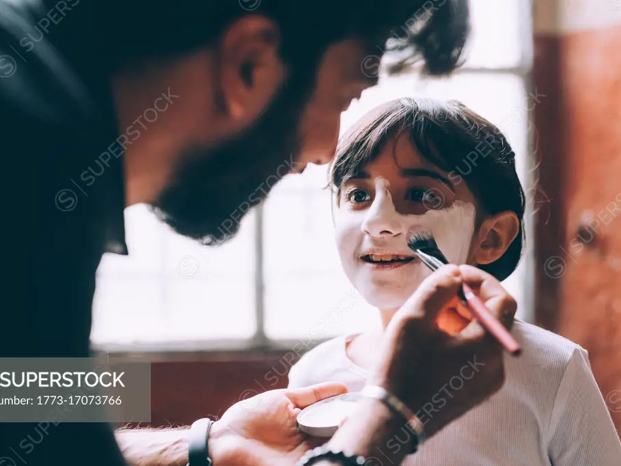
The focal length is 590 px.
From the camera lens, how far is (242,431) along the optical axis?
76 centimetres

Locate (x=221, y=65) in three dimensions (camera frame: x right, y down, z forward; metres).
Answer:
(-0.11, -0.20, 0.70)

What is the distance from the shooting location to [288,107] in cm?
75

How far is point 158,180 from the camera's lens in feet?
2.47

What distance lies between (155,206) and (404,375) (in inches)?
15.0

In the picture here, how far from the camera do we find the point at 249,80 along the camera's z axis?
2.35ft

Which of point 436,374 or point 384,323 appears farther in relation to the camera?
point 384,323

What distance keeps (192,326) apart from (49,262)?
20 cm

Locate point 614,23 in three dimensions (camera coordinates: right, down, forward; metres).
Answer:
(0.40, -0.27, 0.78)

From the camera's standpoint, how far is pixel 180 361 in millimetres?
765

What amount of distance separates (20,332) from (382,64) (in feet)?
1.77

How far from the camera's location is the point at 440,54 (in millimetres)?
760

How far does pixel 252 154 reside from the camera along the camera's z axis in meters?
0.77

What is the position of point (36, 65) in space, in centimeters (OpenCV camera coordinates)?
(-30, -18, 64)

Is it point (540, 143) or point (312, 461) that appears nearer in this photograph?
point (312, 461)

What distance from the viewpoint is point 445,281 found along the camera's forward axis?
24.4 inches

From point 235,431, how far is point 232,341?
0.12 metres

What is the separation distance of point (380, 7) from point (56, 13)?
389 millimetres

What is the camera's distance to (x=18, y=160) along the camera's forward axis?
0.64 metres

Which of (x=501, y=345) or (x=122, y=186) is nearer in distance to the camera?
(x=501, y=345)

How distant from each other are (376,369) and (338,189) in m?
0.24
